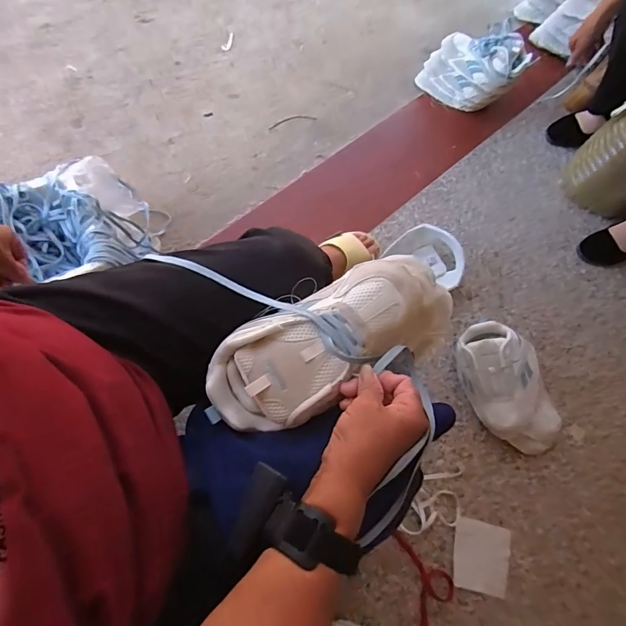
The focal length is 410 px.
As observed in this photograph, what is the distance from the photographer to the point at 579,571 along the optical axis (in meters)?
0.774

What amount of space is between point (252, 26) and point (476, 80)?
26.75 inches

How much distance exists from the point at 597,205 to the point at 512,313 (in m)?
0.371

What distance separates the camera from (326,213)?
94.7cm

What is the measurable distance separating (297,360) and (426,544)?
0.599 m

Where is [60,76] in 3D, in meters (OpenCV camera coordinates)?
(-0.697, -0.653, 1.127)

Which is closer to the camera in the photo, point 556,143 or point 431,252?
point 431,252

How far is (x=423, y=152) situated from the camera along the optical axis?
102.3cm

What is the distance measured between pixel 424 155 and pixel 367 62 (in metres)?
0.348

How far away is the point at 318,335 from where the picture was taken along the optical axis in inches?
14.94

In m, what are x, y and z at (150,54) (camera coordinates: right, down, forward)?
(-0.471, -0.748, 1.178)

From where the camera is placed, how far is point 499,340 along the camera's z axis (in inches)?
30.53

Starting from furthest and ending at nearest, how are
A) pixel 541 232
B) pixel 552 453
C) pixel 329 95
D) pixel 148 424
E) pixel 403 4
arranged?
pixel 403 4 > pixel 329 95 > pixel 541 232 > pixel 552 453 > pixel 148 424

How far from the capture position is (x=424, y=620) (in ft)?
2.359

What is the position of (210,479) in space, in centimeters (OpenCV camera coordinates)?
(-9.0, 14.6, 35.7)

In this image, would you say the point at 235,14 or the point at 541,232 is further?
the point at 235,14

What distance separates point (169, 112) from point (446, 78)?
2.399 feet

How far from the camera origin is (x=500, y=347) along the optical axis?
0.766 metres

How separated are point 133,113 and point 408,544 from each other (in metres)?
1.219

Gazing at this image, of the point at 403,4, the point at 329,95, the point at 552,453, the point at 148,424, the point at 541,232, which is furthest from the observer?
the point at 403,4

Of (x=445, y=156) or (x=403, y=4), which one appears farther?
(x=403, y=4)

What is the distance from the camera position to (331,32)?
3.914 ft

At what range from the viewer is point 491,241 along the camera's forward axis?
979 mm
